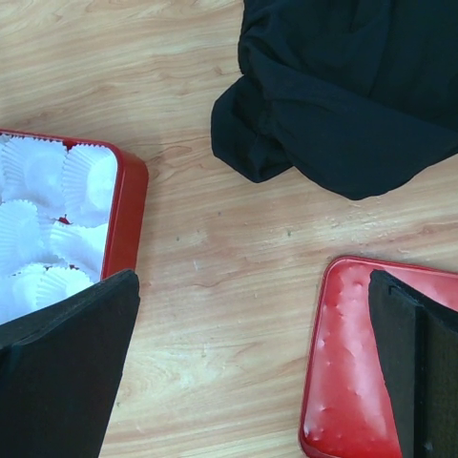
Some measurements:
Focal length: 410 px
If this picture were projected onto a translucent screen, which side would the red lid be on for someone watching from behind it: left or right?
Left
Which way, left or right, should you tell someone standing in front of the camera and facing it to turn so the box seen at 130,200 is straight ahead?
Right
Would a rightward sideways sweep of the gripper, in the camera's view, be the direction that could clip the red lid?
Yes
